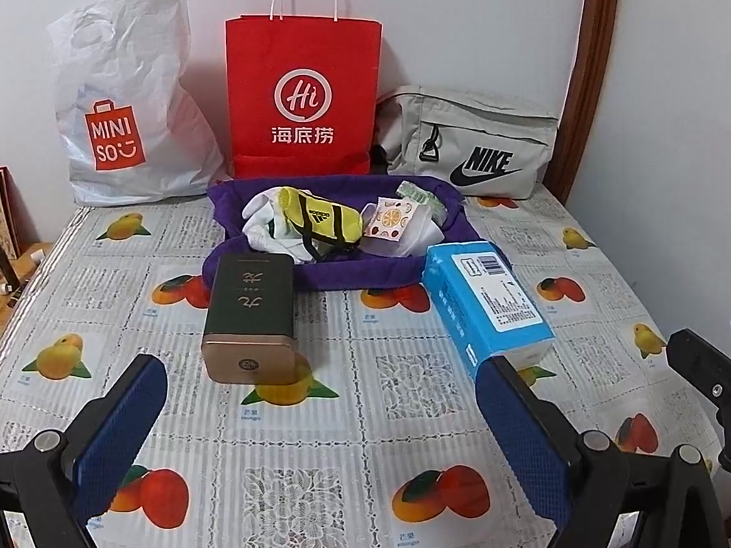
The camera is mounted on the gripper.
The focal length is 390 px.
Is it false that the blue tissue pack sits left of the photo's centre?
yes

If the photo were mistakenly rotated 180 degrees and then flipped top-to-bottom, which side of centre would the blue tissue pack be on, right or left?
left

